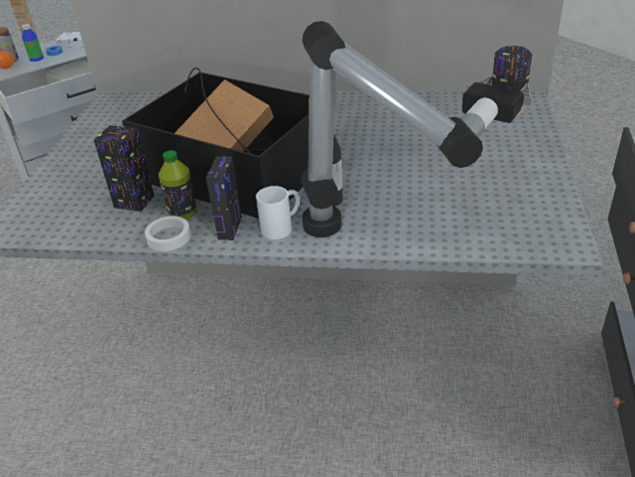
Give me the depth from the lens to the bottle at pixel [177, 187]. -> 4.9 ft
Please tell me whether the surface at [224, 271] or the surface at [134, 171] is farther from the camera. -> the surface at [224, 271]
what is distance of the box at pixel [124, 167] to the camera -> 5.0 ft
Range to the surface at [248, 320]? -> 7.8 ft
